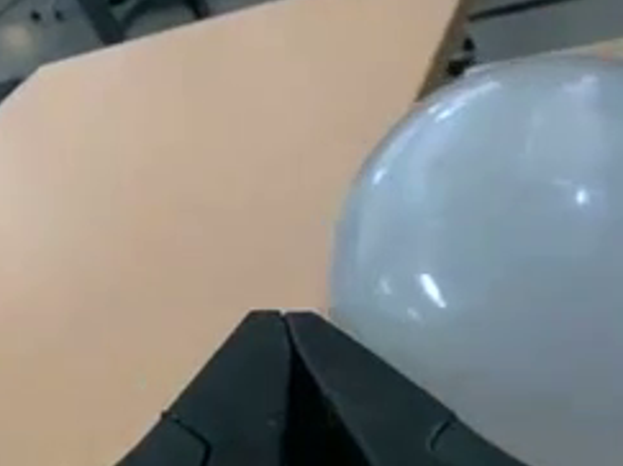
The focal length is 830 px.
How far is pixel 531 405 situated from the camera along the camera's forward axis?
0.336ft

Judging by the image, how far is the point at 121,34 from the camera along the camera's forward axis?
274.8cm

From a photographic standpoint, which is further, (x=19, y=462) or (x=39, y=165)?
(x=39, y=165)

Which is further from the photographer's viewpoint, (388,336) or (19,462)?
(19,462)

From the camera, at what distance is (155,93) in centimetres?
99.0

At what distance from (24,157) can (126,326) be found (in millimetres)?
456

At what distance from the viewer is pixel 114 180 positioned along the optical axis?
839 mm

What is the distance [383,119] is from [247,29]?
0.384 metres

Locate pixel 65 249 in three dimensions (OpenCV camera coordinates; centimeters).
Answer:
(-23.2, 1.6, 75.9)

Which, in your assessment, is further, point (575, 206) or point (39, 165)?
point (39, 165)

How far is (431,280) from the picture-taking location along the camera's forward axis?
107mm

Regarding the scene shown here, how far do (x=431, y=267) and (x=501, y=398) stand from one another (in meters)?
0.018

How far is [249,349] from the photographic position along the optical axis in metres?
0.091

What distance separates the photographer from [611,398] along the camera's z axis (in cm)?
10.1

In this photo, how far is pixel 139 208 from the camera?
764 millimetres

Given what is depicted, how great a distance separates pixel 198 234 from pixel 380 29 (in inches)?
13.08

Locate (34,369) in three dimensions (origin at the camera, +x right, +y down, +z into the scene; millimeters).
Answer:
(-213, 105, 619)
